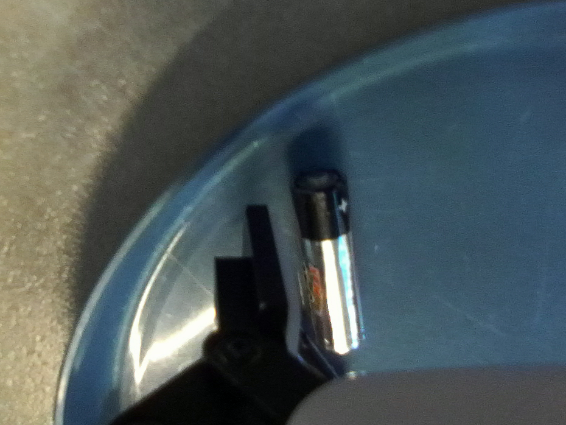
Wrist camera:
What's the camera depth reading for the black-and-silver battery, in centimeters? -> 17 centimetres
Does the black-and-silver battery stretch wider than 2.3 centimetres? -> no
